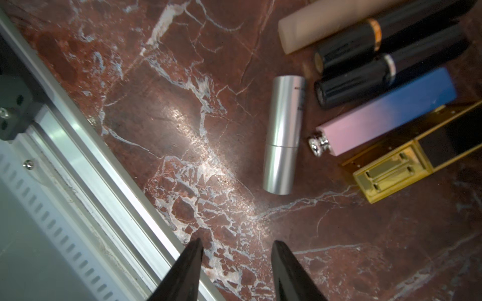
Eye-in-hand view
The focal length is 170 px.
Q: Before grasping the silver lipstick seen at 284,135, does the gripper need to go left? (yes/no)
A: No.
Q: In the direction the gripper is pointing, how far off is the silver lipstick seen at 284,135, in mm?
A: Still 44 millimetres.
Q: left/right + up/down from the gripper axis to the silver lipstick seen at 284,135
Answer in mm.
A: It's 32 millimetres right and 45 millimetres up.
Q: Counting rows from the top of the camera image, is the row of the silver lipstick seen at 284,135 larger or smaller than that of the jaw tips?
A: The row number is smaller for the silver lipstick seen at 284,135.
